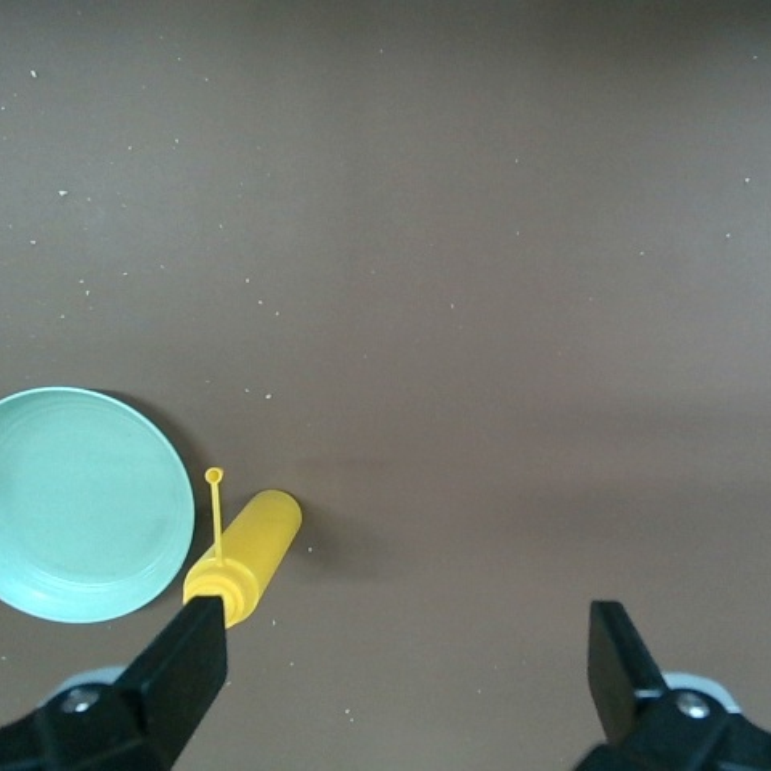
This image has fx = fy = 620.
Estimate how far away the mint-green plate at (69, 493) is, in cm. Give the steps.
True size ≈ 19.8 cm
Opposite edges: (68, 387), (68, 620)
Size in the image = 620 - 387 = 233 px
Depth = focal length * true size / size in the image = 620 * 19.8 / 233 = 52.7 cm
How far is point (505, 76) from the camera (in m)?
0.48
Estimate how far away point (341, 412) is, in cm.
51.6
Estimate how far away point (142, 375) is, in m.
0.51
